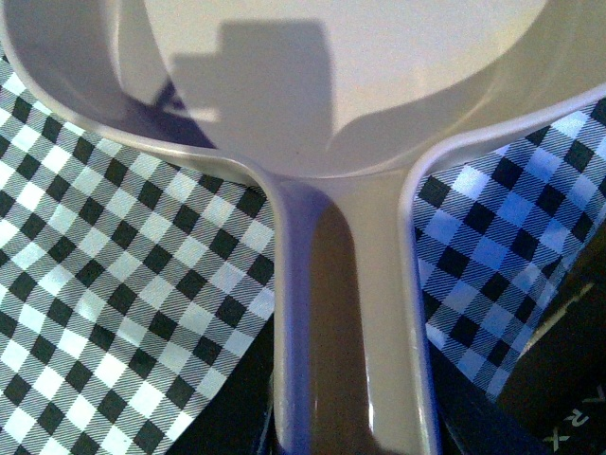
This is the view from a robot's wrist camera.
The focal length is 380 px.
Find the depth of the dustpan near (x=355, y=314). Answer: The distance between the lens and the dustpan near (x=355, y=314) is 8.2 cm.
does pixel (x=427, y=44) exceed 20 cm in distance from the camera
Answer yes or no. Answer: no
Which is nearer in depth, pixel (x=272, y=430) or pixel (x=494, y=355)? Answer: For pixel (x=272, y=430) versus pixel (x=494, y=355), closer to the camera is pixel (x=272, y=430).
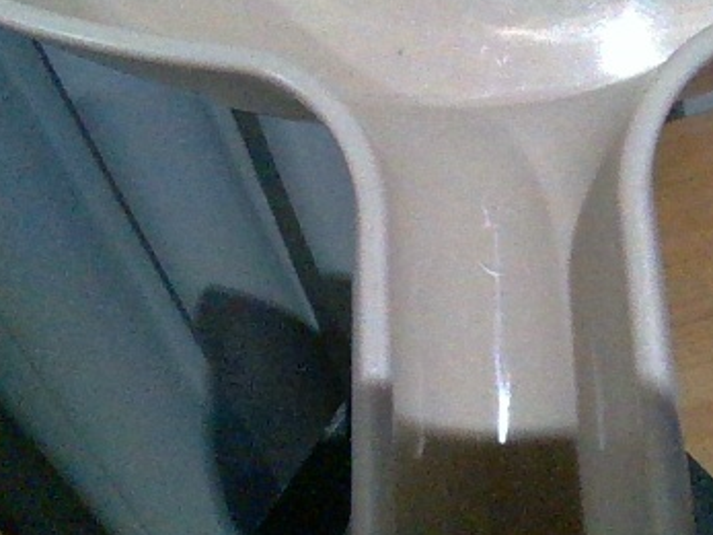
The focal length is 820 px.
Find the depth of pixel (x=210, y=400). Answer: The distance between the lens and pixel (x=210, y=400) is 89.4 cm.
does pixel (x=85, y=381) exceed 40 cm in distance from the camera
Answer yes or no. Answer: yes
Which is nearer in depth, pixel (x=216, y=60) or pixel (x=173, y=177)? Answer: For pixel (x=216, y=60) versus pixel (x=173, y=177), closer to the camera is pixel (x=216, y=60).
